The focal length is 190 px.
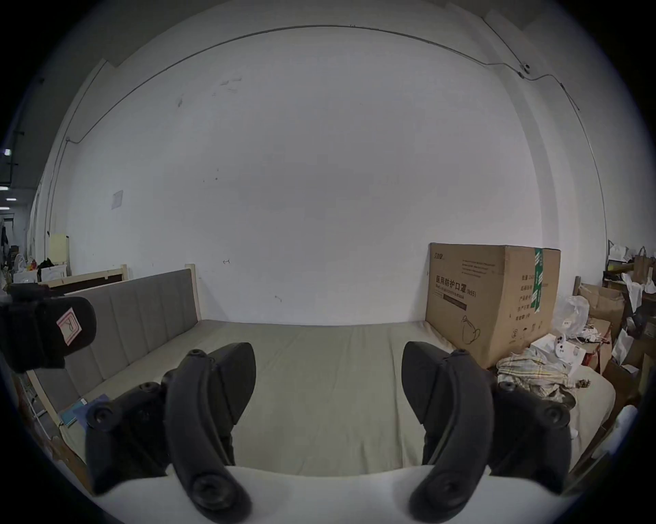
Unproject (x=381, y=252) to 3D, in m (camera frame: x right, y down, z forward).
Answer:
(0.309, -0.057, 1.091)

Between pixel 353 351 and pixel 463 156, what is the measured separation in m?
1.428

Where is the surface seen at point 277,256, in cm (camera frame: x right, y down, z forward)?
(-29.1, -3.7, 109.2)

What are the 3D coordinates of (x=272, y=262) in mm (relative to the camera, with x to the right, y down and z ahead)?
(-323, 0, 1095)

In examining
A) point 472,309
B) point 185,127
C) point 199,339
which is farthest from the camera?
point 185,127

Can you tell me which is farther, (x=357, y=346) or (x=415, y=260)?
(x=415, y=260)

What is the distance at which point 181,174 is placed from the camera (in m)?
1.042

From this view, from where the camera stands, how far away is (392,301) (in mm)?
1114

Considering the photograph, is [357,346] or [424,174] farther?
[424,174]

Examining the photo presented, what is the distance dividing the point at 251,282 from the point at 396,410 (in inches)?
38.82

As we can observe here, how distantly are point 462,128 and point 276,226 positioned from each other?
4.953 ft

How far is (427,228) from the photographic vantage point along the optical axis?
3.509 ft

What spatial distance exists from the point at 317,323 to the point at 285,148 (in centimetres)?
108.3

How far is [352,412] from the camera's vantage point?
0.447 metres

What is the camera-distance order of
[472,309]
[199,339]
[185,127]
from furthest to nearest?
[185,127] → [199,339] → [472,309]

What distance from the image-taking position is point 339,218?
1074 mm

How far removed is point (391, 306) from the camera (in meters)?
1.116

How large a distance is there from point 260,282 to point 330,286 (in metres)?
0.418

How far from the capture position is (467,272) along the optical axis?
72.6 centimetres

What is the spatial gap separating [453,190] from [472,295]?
0.726 m

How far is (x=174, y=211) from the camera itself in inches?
41.92

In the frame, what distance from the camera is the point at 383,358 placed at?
0.735m
